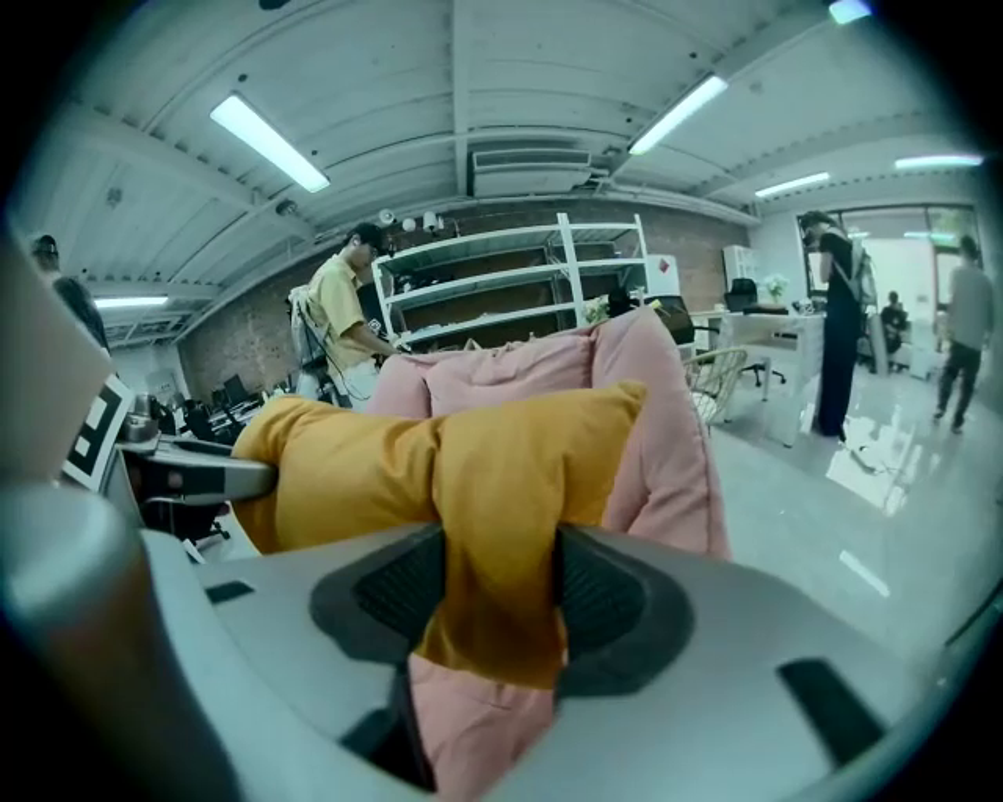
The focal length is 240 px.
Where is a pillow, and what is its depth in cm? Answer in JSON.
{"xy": [472, 379], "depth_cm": 48.9}
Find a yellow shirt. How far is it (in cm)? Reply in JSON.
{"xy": [333, 301], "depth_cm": 86.0}
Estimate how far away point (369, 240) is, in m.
0.976
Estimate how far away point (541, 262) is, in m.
2.682
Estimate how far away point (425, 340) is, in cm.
243.1
